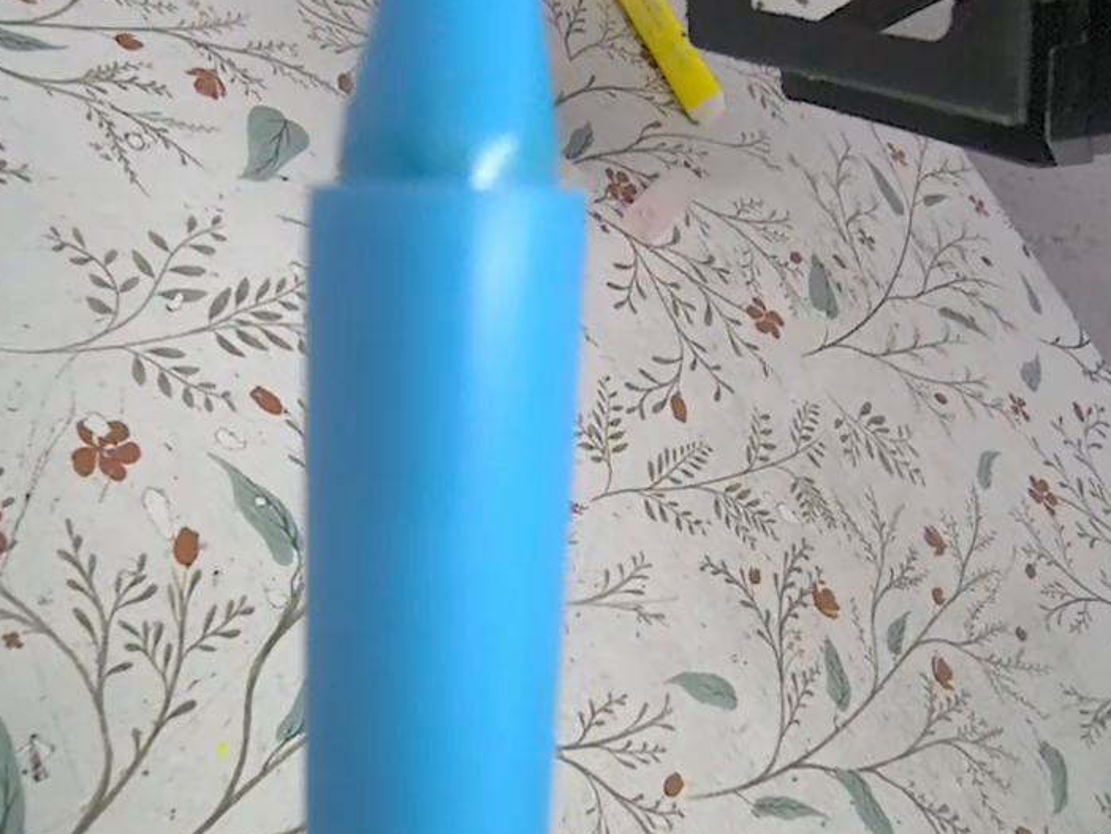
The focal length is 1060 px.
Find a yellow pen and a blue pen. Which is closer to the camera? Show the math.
Yellow pen: pixel (651, 11), depth ~ 45.9 cm
Blue pen: pixel (450, 216), depth ~ 5.1 cm
Compare the depths: 5.1 < 45.9
Answer: blue pen
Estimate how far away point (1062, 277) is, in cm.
62.4
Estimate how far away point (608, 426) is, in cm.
34.9
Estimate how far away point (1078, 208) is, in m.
0.60
